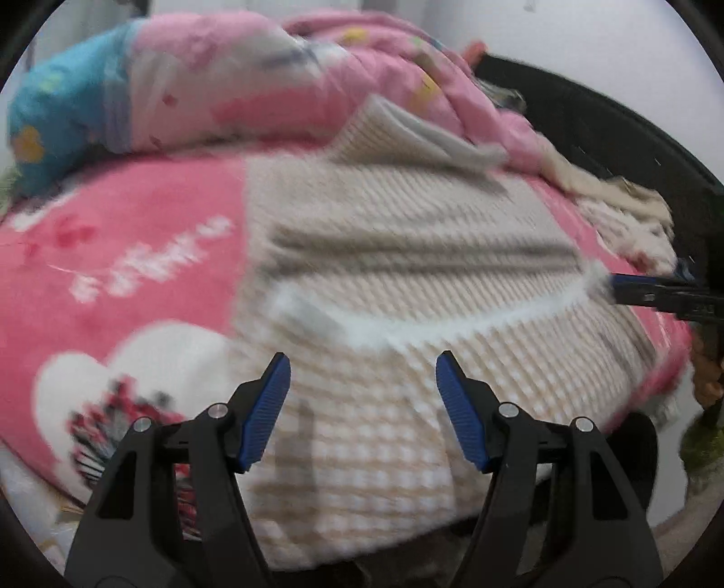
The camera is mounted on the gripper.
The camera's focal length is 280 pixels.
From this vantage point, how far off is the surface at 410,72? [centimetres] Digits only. 41.7
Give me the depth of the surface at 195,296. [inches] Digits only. 7.5
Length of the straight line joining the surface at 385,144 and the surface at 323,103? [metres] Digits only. 0.183
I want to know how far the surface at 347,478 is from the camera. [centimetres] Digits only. 12.5
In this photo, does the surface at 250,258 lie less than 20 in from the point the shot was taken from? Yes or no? yes
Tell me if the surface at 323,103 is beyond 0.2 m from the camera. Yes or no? yes
